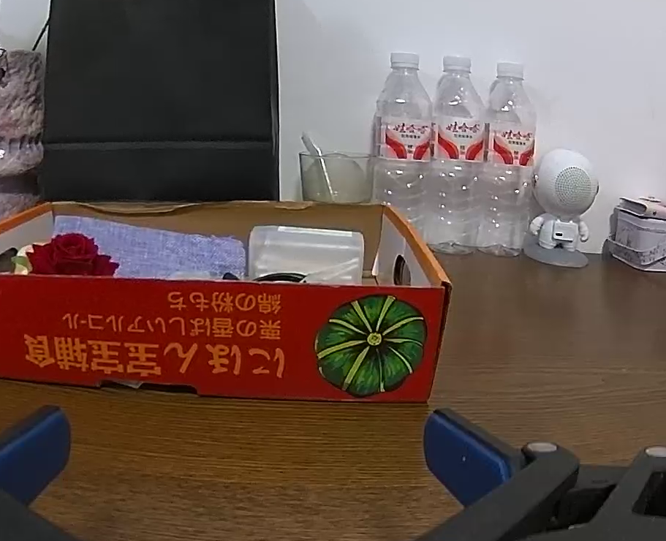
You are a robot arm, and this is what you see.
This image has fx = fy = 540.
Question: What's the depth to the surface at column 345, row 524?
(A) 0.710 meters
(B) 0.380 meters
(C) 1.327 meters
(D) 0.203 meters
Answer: (D)

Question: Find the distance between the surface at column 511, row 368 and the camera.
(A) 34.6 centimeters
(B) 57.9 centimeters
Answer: (A)

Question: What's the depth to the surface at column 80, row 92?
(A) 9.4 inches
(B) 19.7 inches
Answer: (B)

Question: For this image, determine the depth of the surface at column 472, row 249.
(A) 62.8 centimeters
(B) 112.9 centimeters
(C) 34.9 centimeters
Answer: (A)

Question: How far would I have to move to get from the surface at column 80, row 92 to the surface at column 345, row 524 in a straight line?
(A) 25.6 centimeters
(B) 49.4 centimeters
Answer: (B)

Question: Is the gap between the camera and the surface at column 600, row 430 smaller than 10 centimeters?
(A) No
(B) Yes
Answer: (A)

